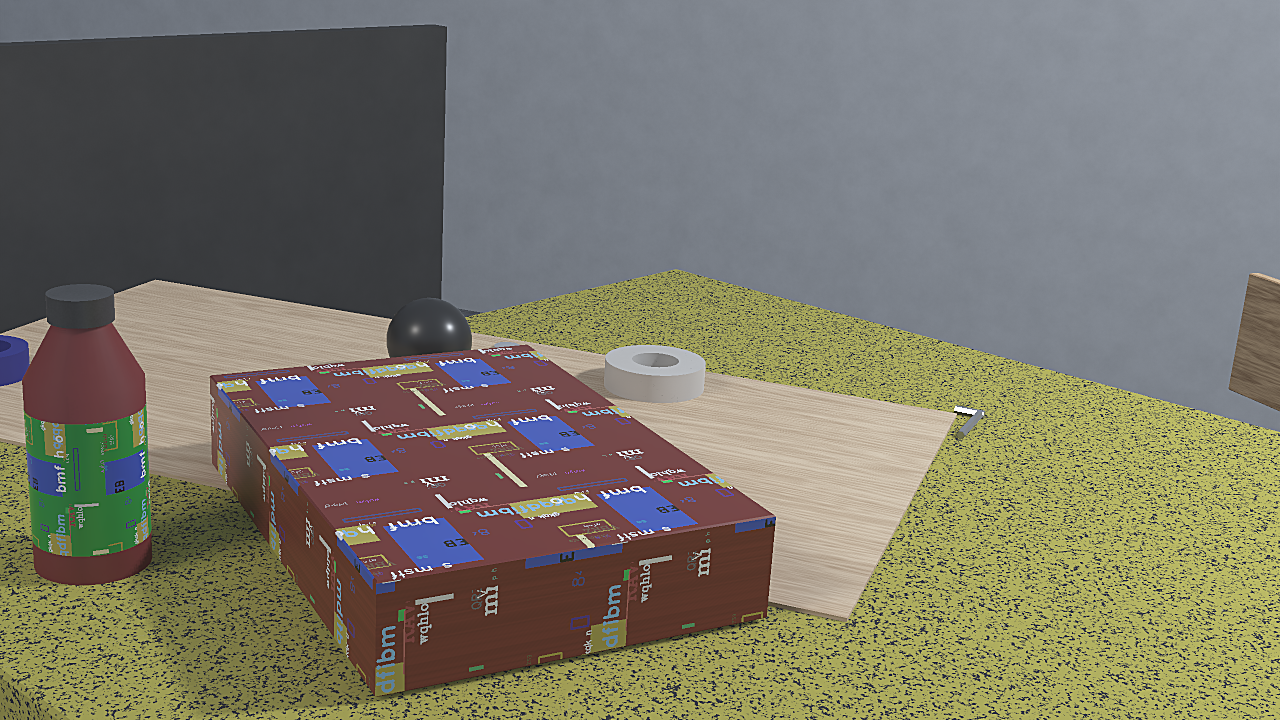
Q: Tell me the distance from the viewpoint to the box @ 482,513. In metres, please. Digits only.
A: 0.703
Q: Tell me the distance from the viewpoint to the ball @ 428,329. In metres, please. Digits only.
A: 1.006
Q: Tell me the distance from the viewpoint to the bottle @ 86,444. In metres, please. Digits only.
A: 0.713
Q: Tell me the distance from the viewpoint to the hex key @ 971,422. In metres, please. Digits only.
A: 1.017
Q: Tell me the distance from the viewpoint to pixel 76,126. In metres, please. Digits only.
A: 1.268
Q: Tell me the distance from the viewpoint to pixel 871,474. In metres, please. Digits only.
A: 0.925
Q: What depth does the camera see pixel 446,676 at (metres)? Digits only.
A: 0.661
